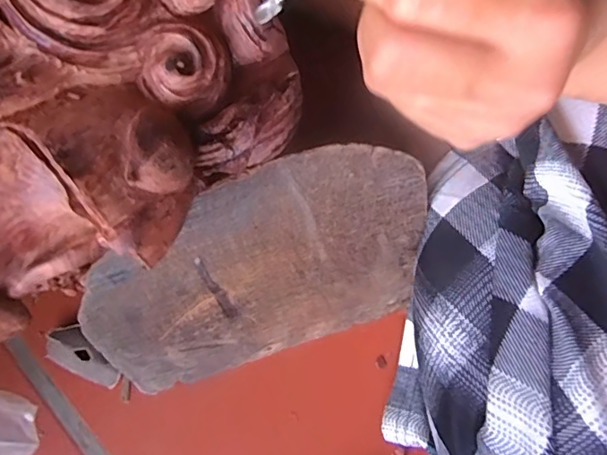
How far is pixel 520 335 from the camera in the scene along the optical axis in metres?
0.217

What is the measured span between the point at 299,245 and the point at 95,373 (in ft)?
0.592

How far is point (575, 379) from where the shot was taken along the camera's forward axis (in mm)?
200

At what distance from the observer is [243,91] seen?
0.712 ft

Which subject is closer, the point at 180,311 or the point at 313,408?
the point at 180,311

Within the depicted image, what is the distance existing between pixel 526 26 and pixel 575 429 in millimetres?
153

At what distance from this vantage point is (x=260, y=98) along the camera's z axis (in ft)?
0.711

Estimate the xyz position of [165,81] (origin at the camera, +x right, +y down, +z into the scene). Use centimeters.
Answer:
(-5.2, -5.5, 19.2)

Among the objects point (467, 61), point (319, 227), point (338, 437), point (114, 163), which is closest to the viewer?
point (467, 61)

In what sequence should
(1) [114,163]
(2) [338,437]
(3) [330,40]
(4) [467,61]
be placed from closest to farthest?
(4) [467,61] < (1) [114,163] < (2) [338,437] < (3) [330,40]

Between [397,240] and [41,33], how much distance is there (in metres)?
0.197

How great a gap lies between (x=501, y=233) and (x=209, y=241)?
0.472 feet

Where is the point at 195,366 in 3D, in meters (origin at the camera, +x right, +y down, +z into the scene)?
(-0.069, 0.089, 0.323)

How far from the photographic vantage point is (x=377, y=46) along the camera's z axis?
0.144 m

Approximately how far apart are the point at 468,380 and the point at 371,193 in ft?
0.333

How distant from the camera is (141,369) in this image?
1.006 ft

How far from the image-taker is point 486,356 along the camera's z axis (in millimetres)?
236

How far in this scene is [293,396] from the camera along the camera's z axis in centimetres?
34.1

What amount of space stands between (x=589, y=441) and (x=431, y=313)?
88 mm

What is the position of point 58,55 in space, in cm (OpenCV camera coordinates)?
(-8.6, -6.0, 17.7)

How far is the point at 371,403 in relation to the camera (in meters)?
0.338

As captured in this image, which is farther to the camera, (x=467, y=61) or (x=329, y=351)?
(x=329, y=351)

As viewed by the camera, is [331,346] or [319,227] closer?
[319,227]
